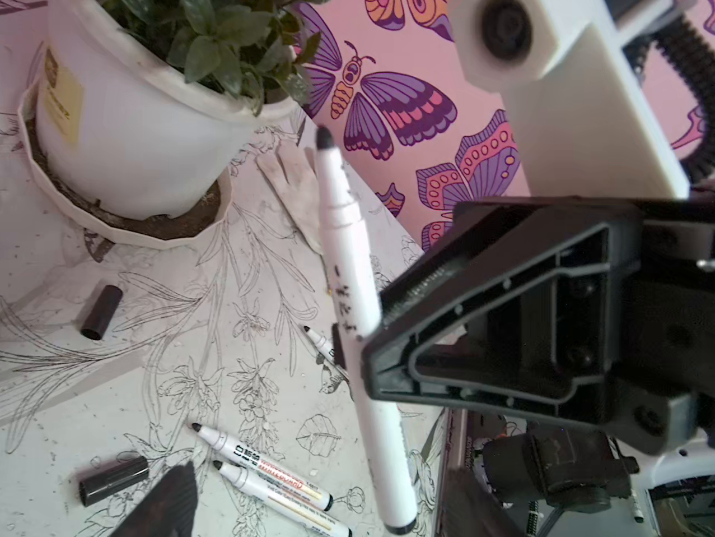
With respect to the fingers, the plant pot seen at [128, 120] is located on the left.
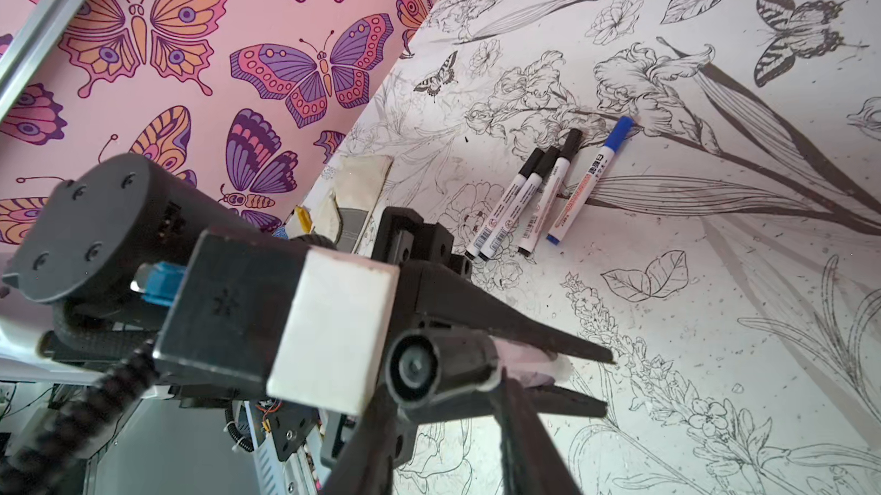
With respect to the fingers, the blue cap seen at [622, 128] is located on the right.
